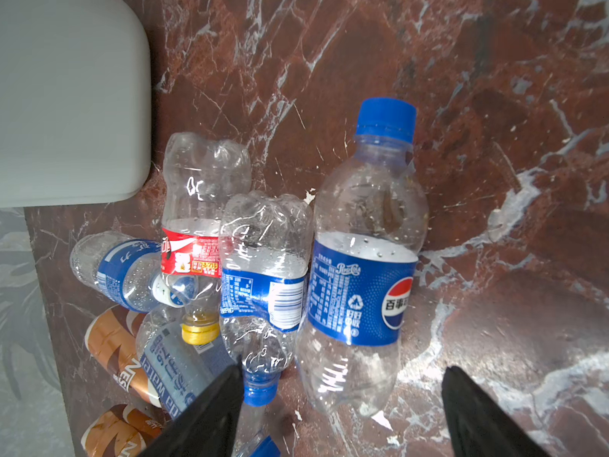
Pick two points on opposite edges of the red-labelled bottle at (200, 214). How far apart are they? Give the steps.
Actual size ≈ 15.4 cm
Edge pixels: (183, 339), (211, 140)
Size in the image = √((211 − 183)² + (339 − 140)²) = 201 px
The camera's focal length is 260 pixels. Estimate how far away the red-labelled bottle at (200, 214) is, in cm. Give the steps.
Depth = focal length × actual size / size in the image = 260 × 15.4 / 201 = 19.9 cm
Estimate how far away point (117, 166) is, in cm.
26.1
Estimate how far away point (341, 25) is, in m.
0.18
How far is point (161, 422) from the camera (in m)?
0.34
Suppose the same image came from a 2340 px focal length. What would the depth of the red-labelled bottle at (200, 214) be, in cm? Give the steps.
Depth = focal length × actual size / size in the image = 2340 × 15.4 / 201 = 179.3 cm
